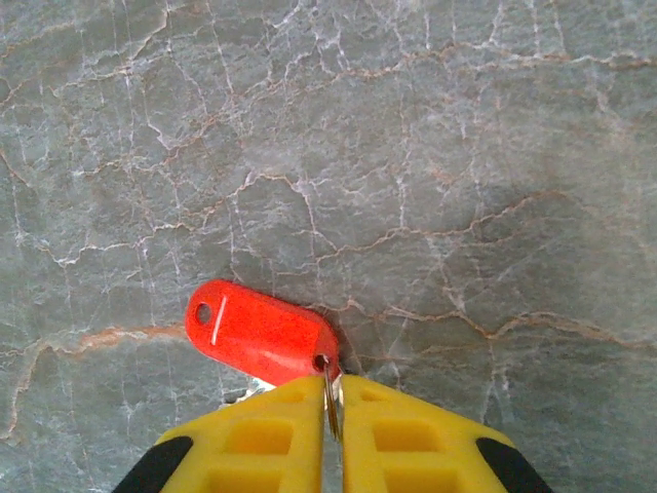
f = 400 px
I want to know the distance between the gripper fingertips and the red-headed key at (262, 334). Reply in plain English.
Approximately 0.024 metres.

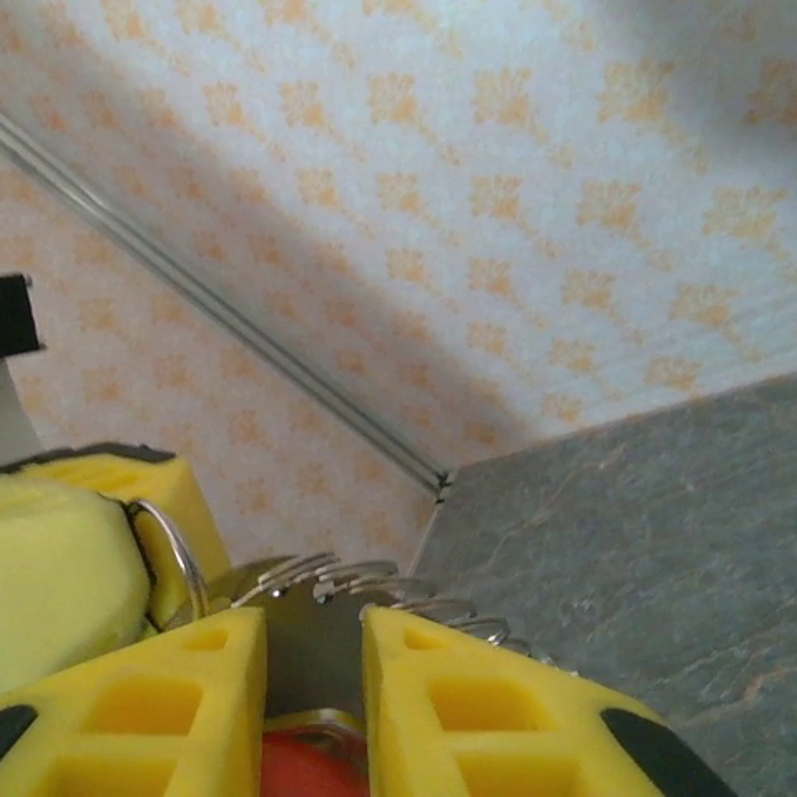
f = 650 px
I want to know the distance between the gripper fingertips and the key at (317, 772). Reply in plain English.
Approximately 0.018 metres.

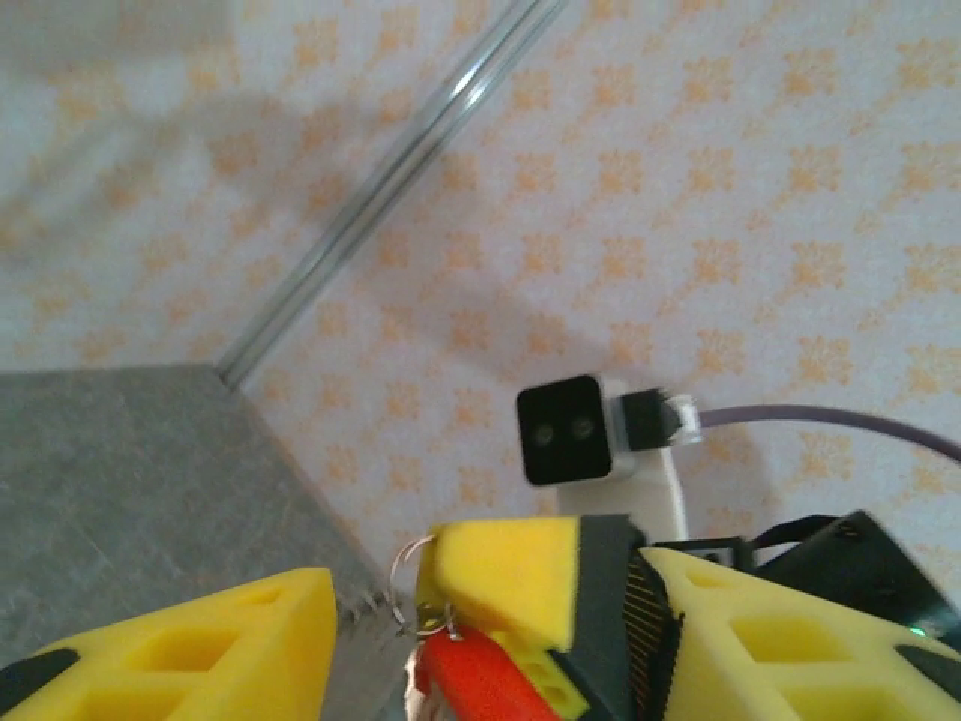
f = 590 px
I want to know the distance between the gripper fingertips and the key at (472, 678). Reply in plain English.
Approximately 0.069 metres.

